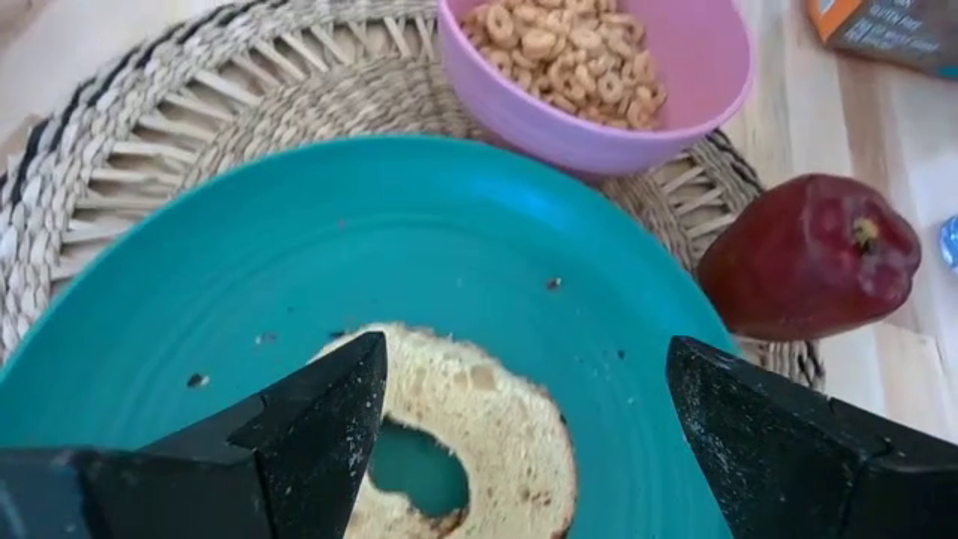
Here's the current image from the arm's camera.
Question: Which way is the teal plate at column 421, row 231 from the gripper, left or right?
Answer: Pretty sure it's left.

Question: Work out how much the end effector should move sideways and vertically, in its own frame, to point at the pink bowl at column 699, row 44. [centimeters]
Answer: Move the gripper 9.9 centimeters to the right and 7.8 centimeters up.

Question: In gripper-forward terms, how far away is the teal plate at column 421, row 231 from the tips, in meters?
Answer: The teal plate at column 421, row 231: 0.114 meters.

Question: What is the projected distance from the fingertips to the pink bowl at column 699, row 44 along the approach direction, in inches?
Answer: That'd be 7.0 inches.

